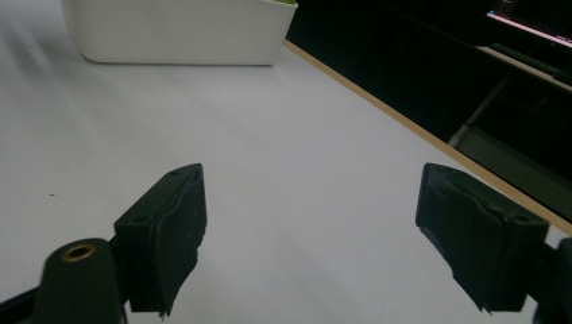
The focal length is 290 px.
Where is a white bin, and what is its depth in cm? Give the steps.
Pixel: (155, 31)
Edge pixels: (70, 32), (285, 32)
Apparent span = 285 - 70 = 215 px
True span: about 25.9 cm
Depth = focal length * true span / apparent span = 290 * 25.9 / 215 = 34.9 cm
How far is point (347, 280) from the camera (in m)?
0.201
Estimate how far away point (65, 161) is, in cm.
20.2
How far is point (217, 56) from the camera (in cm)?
38.7
